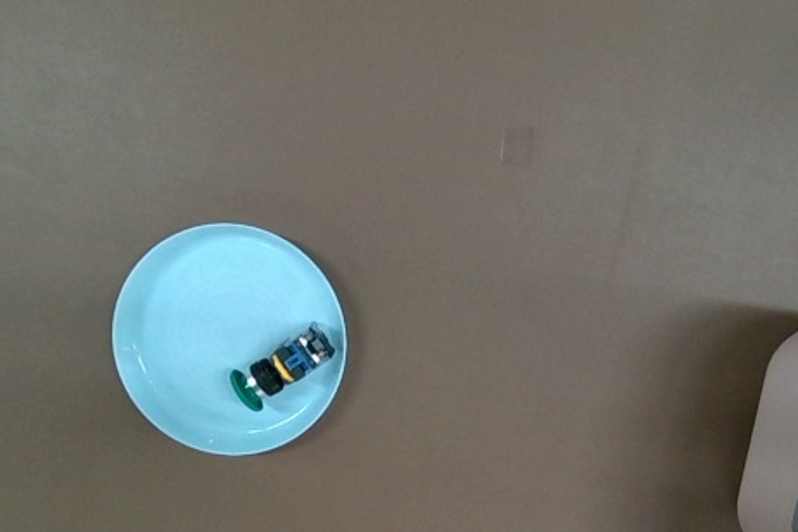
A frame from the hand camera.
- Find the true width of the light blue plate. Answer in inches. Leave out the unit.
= 7.3
